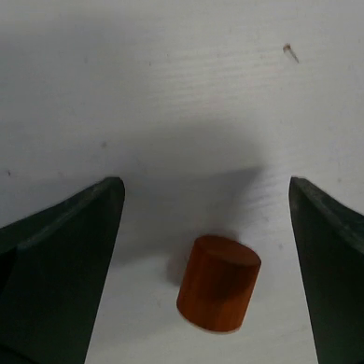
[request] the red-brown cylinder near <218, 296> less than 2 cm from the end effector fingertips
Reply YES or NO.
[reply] NO
